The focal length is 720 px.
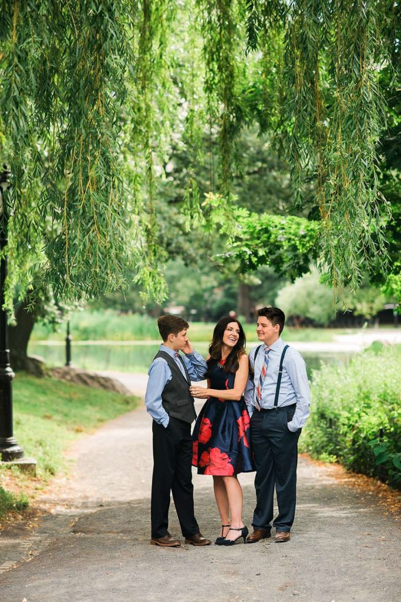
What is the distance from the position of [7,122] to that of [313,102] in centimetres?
256

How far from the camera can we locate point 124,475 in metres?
10.5

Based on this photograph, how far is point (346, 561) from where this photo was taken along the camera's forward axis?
512 cm

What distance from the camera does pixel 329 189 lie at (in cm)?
609

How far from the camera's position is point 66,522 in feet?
24.8

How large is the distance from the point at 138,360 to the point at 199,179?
733 inches

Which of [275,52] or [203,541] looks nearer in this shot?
[203,541]

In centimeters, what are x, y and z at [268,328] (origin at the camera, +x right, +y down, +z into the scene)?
(54, 22, 581)

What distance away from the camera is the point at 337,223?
18.6 feet

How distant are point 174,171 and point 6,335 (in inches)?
375

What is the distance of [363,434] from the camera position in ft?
28.9

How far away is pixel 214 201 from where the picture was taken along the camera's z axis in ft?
28.0

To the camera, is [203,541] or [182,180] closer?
[203,541]

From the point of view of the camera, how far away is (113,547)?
594cm

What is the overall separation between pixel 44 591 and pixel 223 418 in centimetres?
193

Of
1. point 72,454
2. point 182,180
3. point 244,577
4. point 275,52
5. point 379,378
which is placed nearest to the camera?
point 244,577

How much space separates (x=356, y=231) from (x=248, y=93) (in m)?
4.36

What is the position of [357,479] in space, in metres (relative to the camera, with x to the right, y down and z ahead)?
(1.99, 2.26, 9.13)

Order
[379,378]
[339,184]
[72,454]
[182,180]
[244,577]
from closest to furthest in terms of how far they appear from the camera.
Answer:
[244,577]
[339,184]
[379,378]
[72,454]
[182,180]

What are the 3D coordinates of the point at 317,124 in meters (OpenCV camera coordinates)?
(0.97, -1.47, 6.02)

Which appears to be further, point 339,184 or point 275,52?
point 275,52

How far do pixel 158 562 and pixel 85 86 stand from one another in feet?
11.9

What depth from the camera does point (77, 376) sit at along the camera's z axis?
70.4 feet
